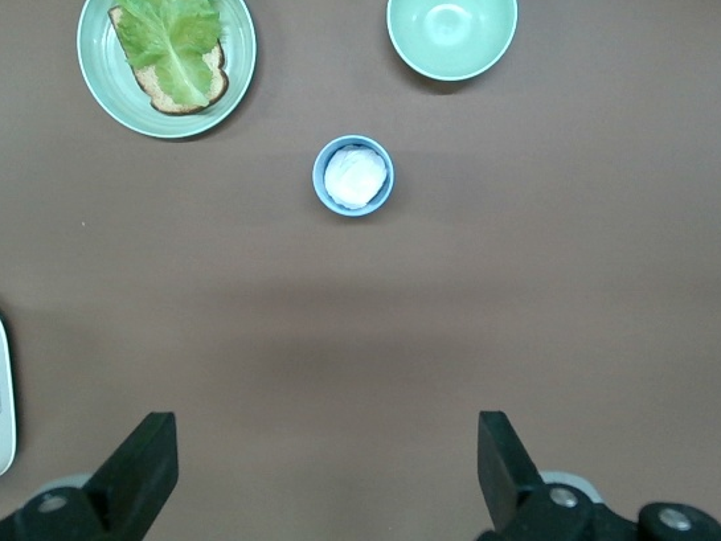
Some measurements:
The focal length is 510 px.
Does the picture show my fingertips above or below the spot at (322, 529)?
In the picture, the fingertips are above the spot at (322, 529).

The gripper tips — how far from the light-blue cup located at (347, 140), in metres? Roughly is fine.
About 0.39 m from the light-blue cup located at (347, 140).

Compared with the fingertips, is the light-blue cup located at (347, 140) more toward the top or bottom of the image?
The light-blue cup located at (347, 140) is closer to the top edge than the fingertips.

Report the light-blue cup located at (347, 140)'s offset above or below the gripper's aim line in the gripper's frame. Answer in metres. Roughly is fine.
For the arm to point straight at the light-blue cup located at (347, 140), its up/down shift in the end effector's frame is 0.12 m up.

